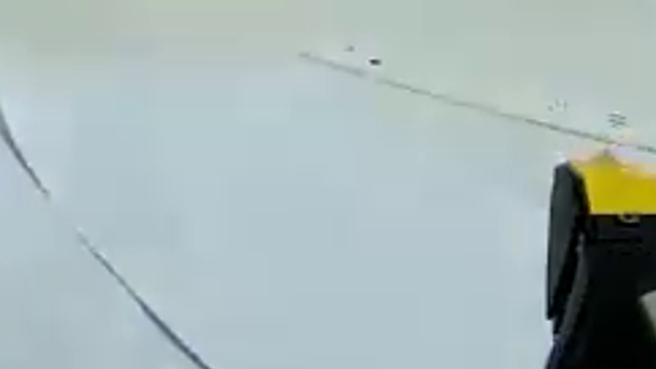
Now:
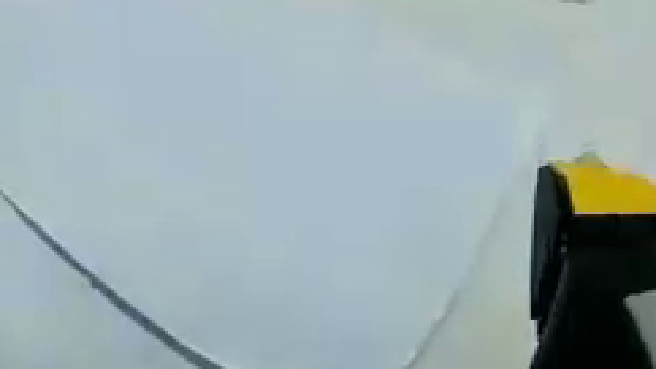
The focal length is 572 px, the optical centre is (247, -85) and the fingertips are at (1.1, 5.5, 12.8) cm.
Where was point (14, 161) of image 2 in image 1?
[133, 249]
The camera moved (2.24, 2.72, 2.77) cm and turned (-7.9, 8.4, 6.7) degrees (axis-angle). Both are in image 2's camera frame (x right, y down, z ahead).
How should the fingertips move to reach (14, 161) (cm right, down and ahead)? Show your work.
In image 1: (133, 249)
Lens distortion: too large to triangulate
Depth by eye ~ 17.6 cm
Right of the camera ~ -8.2 cm
Down from the camera ~ 8.7 cm
From the fingertips = (right, down, depth) - fingertips = (-8.2, 8.7, 17.6) - (1.1, 5.5, 12.8) = (-9.3, 3.2, 4.8) cm
Would the fingertips close on that exact spot? no
